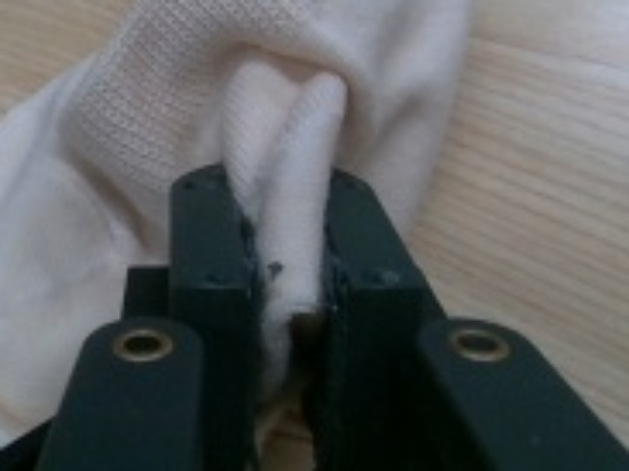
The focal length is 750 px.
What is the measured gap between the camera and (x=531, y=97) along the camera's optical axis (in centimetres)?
14.0

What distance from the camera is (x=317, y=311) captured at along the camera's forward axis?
8.1cm

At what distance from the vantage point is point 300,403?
3.60 inches

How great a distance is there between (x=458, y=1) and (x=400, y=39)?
3.3 centimetres

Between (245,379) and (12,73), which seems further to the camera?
(12,73)

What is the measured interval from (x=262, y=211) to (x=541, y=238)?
5.7 cm

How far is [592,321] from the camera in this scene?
0.396ft

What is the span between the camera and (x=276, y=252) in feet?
0.275

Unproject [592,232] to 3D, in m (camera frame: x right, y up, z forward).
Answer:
(0.044, 0.001, 0.128)

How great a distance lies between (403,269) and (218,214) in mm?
22

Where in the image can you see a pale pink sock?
(235, 87)

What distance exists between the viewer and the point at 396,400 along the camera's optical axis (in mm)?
79

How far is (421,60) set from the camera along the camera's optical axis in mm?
106

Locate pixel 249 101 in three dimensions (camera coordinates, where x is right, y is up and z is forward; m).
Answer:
(-0.008, 0.017, 0.093)

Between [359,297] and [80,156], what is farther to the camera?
[80,156]

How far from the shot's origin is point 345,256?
0.267 ft

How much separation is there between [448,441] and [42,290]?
55 mm
